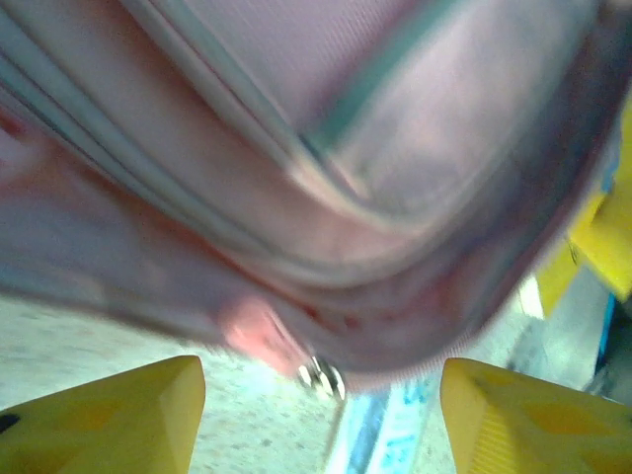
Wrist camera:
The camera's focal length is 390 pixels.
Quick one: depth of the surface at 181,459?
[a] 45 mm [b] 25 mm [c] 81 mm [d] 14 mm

c

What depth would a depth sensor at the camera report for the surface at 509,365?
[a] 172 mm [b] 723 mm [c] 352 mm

c

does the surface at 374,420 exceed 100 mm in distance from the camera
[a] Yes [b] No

a

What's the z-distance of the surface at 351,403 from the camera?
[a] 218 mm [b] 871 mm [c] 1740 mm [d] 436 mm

a

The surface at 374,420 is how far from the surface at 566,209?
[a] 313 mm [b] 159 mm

b

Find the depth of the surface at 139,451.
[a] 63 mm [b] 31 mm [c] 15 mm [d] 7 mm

a

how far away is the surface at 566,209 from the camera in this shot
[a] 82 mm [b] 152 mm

b

